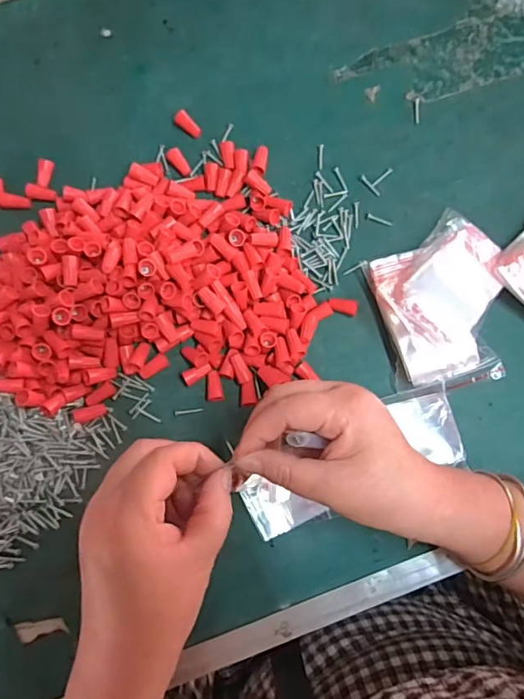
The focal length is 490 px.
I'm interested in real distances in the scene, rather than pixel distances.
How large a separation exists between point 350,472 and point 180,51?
0.40 m

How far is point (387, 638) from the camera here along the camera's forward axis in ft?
1.18

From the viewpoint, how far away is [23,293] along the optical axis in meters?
0.38

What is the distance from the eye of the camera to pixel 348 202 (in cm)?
39.9

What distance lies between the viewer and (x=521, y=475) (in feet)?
1.14

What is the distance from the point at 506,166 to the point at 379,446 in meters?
0.28

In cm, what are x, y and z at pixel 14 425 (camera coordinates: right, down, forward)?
(-17.4, 5.5, 36.5)

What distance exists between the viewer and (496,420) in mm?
354

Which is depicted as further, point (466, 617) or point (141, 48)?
point (141, 48)

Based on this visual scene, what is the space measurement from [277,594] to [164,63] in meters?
0.45

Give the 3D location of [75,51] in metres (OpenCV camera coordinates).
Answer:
(-0.160, -0.260, 0.460)

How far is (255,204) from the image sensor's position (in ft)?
1.31

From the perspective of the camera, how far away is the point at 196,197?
1.350 ft

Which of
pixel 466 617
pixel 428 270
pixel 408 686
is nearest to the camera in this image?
pixel 408 686

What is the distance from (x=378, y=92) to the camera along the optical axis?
41.7 cm

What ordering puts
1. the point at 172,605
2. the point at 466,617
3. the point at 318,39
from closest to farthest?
the point at 172,605 < the point at 466,617 < the point at 318,39

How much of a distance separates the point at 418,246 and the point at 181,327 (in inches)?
7.61

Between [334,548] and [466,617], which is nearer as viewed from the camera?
[334,548]

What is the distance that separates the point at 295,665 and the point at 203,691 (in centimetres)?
15.9

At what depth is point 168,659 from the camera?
0.24 m

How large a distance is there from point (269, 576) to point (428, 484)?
0.15 metres

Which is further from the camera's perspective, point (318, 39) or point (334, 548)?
point (318, 39)

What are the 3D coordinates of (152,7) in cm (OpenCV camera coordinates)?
(-9.5, -30.2, 46.3)
